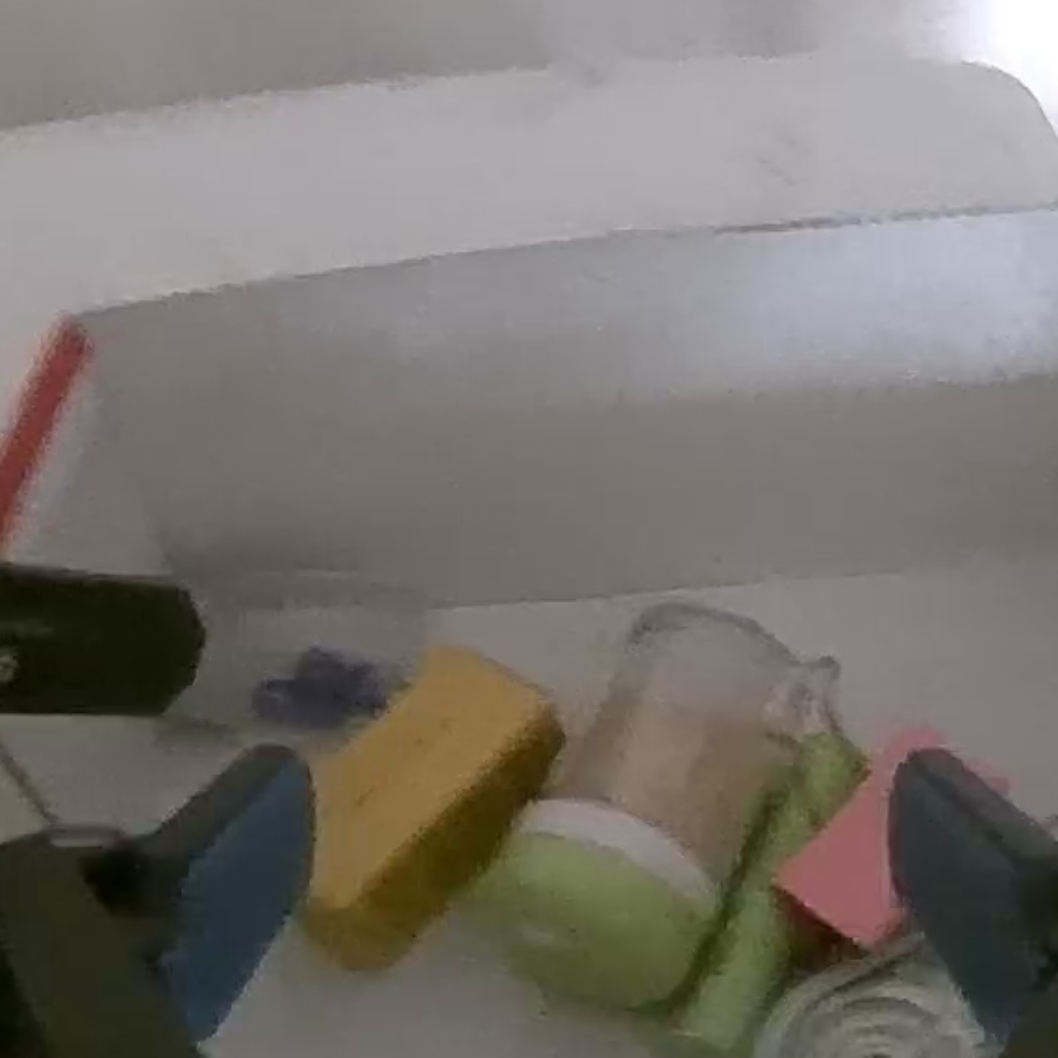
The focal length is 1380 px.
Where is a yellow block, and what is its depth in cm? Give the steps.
Location: (425, 790)
Edge pixels: (302, 918), (525, 682)
Size in pixels = sqrt((525 - 302)^2 + (918 - 682)^2) = 325 px
Actual size: about 7.1 cm
Distance = focal length * actual size / size in pixels = 1380 * 7.1 / 325 = 30.1 cm
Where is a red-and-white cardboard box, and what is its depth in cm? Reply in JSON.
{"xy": [1053, 471], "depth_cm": 32.7}
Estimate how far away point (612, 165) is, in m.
0.54
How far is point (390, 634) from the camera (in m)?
0.35
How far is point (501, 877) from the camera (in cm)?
26.0
